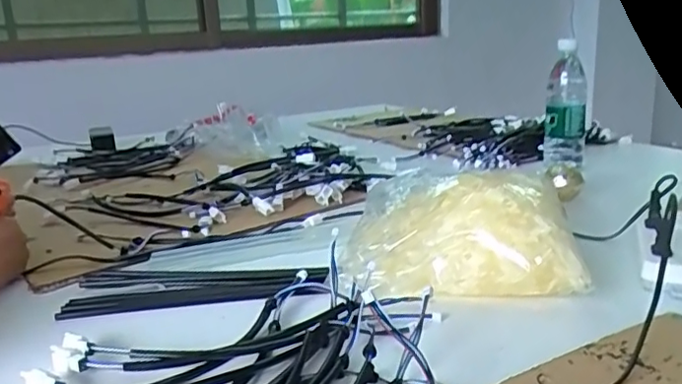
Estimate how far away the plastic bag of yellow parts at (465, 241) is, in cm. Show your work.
Opposite edges: (341, 262), (584, 262)
Real size ≈ 25.8 cm
Size in the image = 584 - 341 = 243 px
Focal length ≈ 580 px
Distance from the camera = focal length × real size / size in the image = 580 × 25.8 / 243 = 61.6 cm
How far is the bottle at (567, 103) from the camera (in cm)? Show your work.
Opposite edges: (570, 38), (562, 163)
Real size ≈ 21.7 cm
Size in the image = √((570 - 562)² + (163 - 38)²) = 125 px
Distance from the camera = focal length × real size / size in the image = 580 × 21.7 / 125 = 100.7 cm
